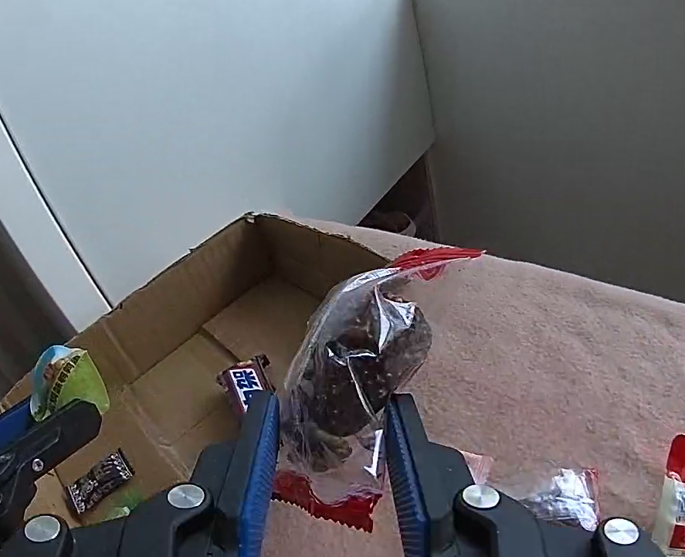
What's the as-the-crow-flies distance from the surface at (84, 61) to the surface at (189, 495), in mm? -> 354mm.
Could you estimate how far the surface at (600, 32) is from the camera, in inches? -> 20.7in.
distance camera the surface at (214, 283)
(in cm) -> 36.1cm.
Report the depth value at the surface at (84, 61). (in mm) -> 303mm.
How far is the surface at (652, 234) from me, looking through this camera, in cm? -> 65.8cm.
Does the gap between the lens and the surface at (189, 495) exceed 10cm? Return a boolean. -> False
